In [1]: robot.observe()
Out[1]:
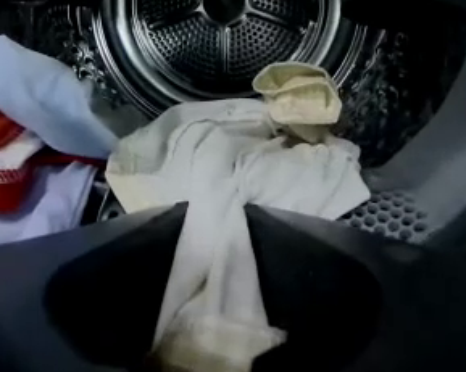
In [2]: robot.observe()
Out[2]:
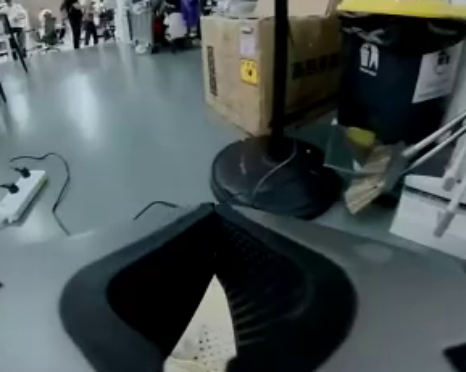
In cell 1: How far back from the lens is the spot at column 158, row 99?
I'd say 0.491 metres.
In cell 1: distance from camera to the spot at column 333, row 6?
Somewhere near 0.368 metres.
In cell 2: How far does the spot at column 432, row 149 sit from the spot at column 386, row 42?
0.343 metres or so.
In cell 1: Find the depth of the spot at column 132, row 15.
It's 0.395 metres away.
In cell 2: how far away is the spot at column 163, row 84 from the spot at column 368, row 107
About 1.351 metres.
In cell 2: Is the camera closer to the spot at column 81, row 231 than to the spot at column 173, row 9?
yes
